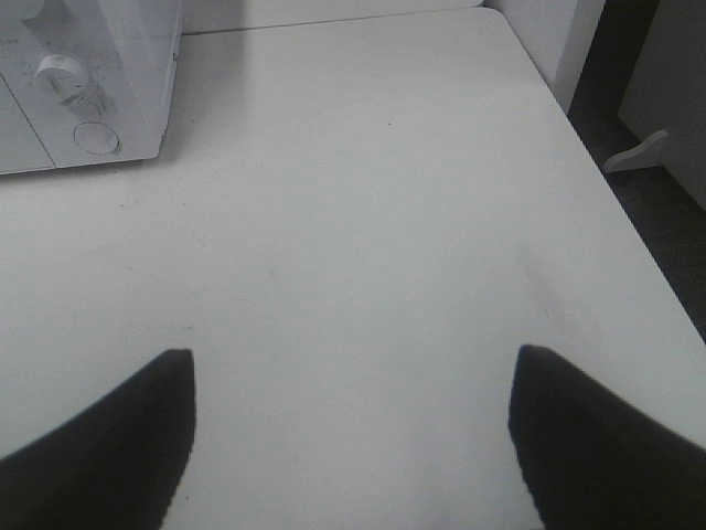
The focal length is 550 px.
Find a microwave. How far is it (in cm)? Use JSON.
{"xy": [89, 65], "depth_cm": 43.3}
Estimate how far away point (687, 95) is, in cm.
129.7
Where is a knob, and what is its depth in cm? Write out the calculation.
Pixel: (62, 76)
Opposite edges: (48, 94), (80, 62)
Size in pixels = √((80 − 48)² + (94 − 62)²) = 45 px
True size ≈ 3.5 cm
Depth = focal length × true size / size in pixels = 550 × 3.5 / 45 = 42.8 cm
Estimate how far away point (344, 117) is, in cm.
56.9
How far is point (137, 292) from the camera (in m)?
0.435
